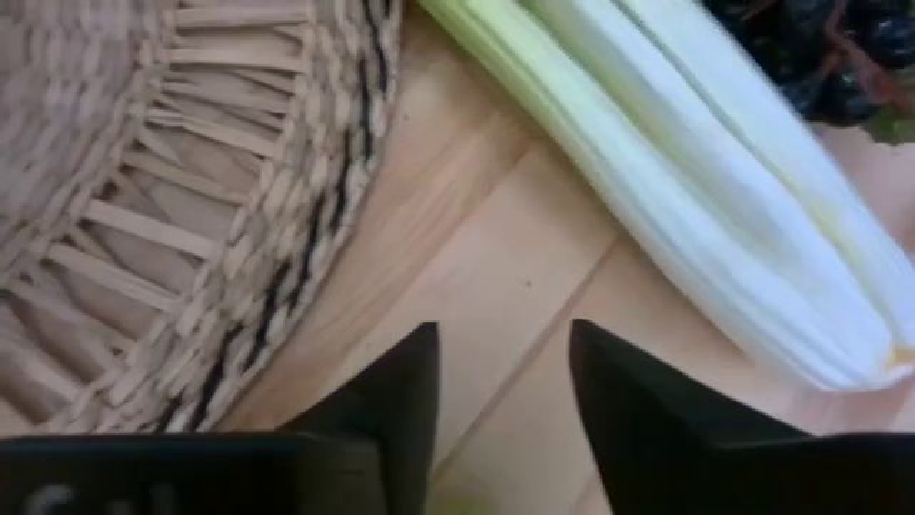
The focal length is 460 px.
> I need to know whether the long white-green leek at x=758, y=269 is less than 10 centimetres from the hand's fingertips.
Yes.
